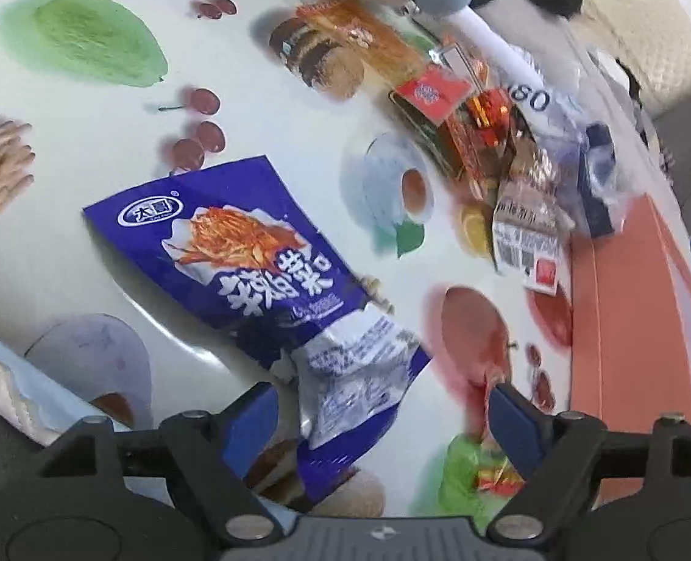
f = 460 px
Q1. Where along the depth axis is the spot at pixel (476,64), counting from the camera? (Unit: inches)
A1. 17.3 inches

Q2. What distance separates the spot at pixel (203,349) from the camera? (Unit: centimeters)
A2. 18.1 centimeters

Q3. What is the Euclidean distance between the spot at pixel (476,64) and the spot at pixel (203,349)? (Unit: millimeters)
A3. 417 millimeters

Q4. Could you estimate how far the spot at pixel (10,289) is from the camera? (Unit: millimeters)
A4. 140 millimeters

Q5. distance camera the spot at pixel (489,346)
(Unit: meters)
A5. 0.319 meters

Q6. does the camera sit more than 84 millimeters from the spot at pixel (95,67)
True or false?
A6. True

